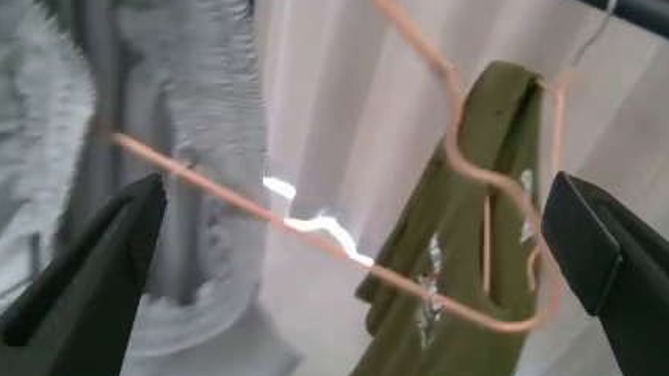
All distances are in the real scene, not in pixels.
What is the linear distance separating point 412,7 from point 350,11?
178 mm

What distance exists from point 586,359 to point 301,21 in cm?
114.0

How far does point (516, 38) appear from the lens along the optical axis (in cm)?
102.9

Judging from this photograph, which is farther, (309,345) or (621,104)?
(309,345)

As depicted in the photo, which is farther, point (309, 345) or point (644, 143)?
point (309, 345)

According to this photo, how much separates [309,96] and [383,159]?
292mm

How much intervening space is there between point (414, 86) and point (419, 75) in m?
0.033

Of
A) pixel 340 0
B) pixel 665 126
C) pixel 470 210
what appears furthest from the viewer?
pixel 340 0

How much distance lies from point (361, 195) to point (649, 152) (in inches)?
30.60

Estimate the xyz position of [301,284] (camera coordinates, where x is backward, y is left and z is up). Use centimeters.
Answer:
(-150.3, 10.2, -28.7)

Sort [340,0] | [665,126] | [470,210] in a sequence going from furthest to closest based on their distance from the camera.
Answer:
[340,0], [665,126], [470,210]

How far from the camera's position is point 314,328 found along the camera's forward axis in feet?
4.602

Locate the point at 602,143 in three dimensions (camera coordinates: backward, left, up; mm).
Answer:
(-1016, -529, 88)

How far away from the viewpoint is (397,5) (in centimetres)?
116.3

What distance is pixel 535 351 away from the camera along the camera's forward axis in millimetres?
1337

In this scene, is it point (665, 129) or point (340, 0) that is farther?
point (340, 0)

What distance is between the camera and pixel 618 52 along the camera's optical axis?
0.927m

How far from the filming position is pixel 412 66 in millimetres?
1212

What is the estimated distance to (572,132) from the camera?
3.414ft

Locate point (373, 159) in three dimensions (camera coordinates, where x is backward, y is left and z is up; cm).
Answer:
(-144.3, -10.7, 8.3)

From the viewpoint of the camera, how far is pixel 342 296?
4.916 ft

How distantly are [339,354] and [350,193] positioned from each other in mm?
478

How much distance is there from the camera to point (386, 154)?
55.11 inches
